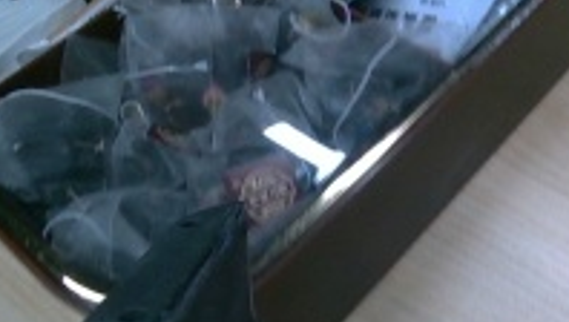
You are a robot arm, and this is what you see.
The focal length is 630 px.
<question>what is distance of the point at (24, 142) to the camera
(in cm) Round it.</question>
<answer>Approximately 21 centimetres</answer>
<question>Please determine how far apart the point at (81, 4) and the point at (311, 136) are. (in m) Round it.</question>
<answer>Approximately 0.11 metres</answer>
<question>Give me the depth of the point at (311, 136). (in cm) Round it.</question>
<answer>Approximately 19 centimetres</answer>
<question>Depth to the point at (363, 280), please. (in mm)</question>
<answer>Approximately 201 millimetres</answer>
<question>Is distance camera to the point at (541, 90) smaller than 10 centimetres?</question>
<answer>No</answer>
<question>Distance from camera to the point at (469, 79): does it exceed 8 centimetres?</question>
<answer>Yes</answer>
